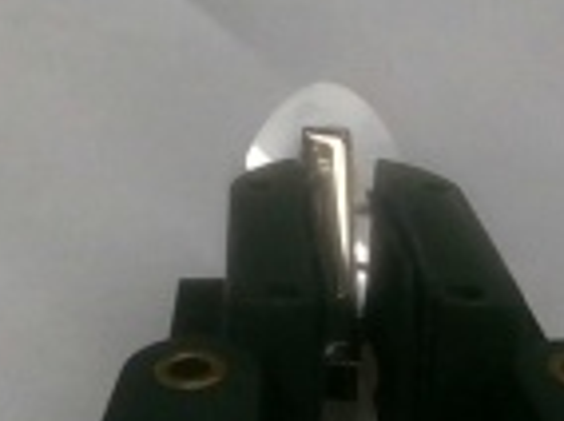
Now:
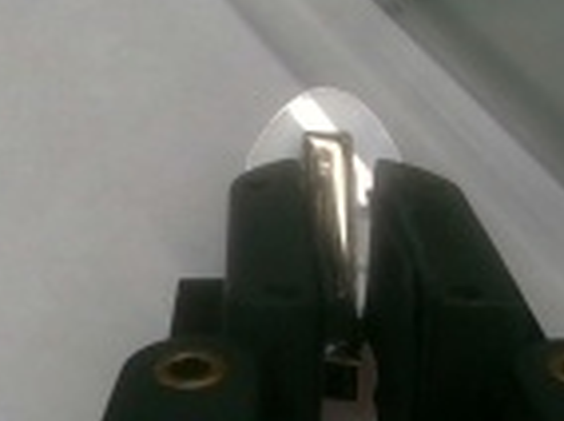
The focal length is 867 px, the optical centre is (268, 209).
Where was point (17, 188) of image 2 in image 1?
out of view
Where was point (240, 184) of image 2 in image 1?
on the gripper
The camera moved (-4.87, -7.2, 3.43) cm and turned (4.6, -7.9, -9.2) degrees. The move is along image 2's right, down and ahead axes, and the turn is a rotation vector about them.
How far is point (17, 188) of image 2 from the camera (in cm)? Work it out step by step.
Same point in image 1: out of view, so can't triangulate
Depth ≈ 15.0 cm
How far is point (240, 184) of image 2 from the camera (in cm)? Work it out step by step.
Same point in image 1: it moves with the camera, so can't triangulate
Depth ≈ 10.0 cm
